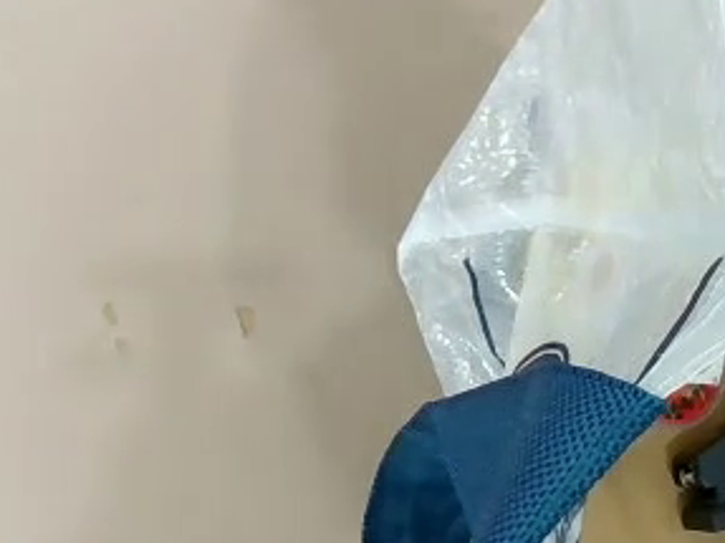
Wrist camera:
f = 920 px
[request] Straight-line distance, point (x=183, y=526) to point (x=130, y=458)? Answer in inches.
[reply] Close to 1.4 inches.
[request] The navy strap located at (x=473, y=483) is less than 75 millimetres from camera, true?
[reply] No
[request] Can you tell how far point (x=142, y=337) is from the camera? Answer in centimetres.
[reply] Roughly 38.6 centimetres.
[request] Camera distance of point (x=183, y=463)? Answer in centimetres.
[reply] Estimated at 38.1 centimetres.
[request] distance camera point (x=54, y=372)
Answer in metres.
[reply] I'd say 0.386 metres.
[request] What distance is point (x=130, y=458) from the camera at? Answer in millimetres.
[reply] Around 382 millimetres.
